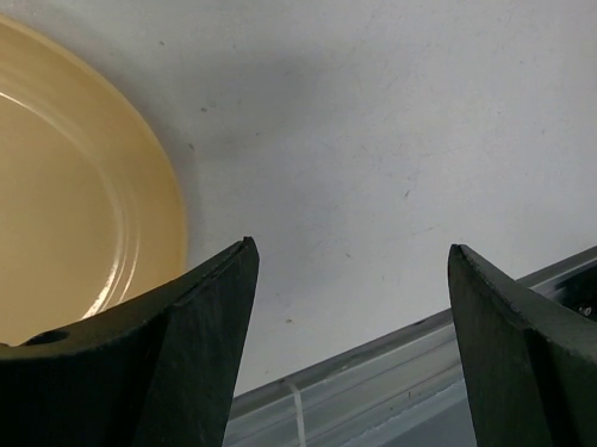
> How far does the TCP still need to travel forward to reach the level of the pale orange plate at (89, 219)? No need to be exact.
Approximately 5 cm.
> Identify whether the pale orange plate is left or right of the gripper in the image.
Easy: left.
